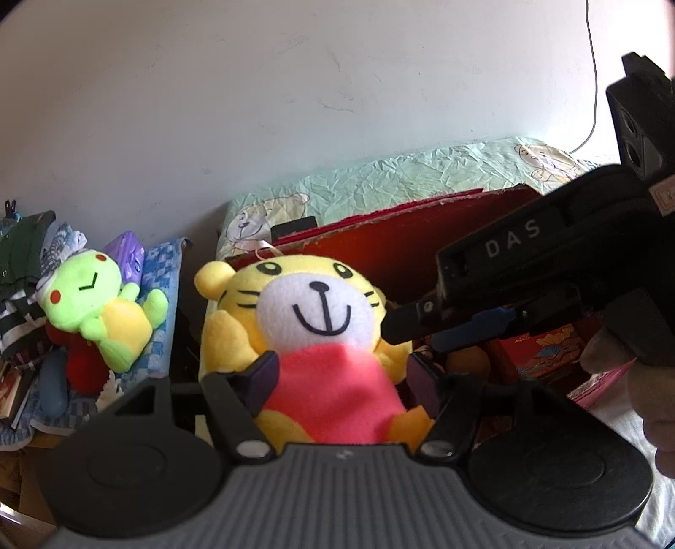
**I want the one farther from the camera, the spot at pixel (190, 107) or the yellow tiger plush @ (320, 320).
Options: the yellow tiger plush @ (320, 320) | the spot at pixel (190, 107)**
the spot at pixel (190, 107)

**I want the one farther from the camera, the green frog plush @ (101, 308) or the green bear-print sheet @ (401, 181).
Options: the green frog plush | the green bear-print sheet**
the green bear-print sheet

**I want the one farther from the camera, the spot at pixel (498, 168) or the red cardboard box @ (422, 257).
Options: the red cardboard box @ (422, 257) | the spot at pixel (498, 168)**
the spot at pixel (498, 168)

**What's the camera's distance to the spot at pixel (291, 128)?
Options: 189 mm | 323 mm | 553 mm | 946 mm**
553 mm

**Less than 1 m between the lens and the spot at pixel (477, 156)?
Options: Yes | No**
Yes

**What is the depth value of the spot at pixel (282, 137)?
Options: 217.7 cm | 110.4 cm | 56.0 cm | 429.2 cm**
56.0 cm

